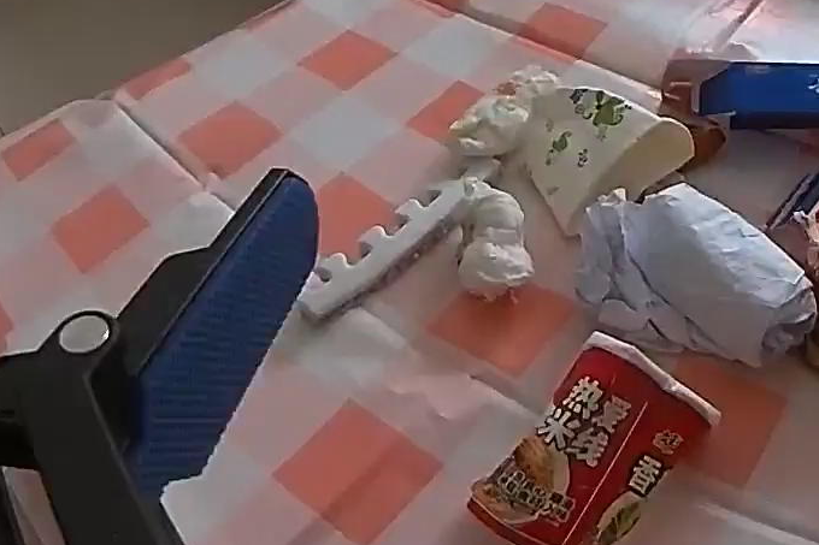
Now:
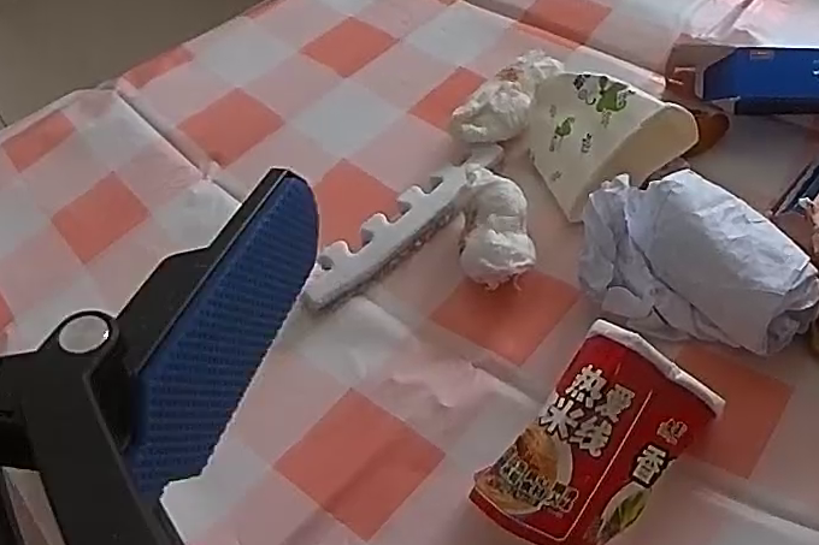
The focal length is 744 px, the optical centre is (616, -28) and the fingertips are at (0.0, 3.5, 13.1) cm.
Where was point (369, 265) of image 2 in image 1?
[366, 277]
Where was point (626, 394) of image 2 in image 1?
[623, 404]
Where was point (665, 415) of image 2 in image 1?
[661, 426]
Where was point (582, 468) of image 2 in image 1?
[578, 478]
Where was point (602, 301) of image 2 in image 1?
[599, 313]
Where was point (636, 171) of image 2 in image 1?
[632, 185]
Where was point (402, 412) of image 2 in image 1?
[400, 421]
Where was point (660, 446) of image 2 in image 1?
[656, 457]
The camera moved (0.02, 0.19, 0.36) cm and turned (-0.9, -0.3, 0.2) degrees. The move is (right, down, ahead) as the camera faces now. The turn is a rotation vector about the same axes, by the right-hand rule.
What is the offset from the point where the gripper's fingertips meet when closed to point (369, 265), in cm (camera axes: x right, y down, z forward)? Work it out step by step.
In image 1: (366, 277)
Lens distortion: too large to triangulate
Depth ~ 33.4 cm
Right of the camera ~ -12.3 cm
Down from the camera ~ 14.5 cm
Offset = (right, down, depth) - fingertips = (-12.3, 14.5, 33.4) - (0.0, 3.5, 13.1) = (-12.3, 11.0, 20.3) cm
Would closing now pinch that exact spot? no
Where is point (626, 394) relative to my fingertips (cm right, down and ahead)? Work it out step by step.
In image 1: (623, 404)
Lens distortion: too large to triangulate
Depth ~ 23.9 cm
Right of the camera ~ 0.4 cm
Down from the camera ~ 15.3 cm
Offset = (right, down, depth) - fingertips = (0.4, 15.3, 23.9) - (0.0, 3.5, 13.1) = (0.4, 11.8, 10.8) cm
Would closing now pinch that exact spot? no
